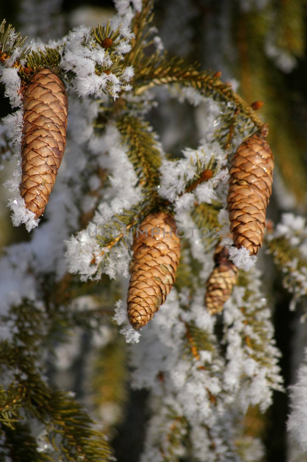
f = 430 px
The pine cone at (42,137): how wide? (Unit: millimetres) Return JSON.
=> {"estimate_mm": 31}
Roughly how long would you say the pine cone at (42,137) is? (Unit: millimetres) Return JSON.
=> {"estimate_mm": 110}
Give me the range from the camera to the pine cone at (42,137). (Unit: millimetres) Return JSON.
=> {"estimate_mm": 320}
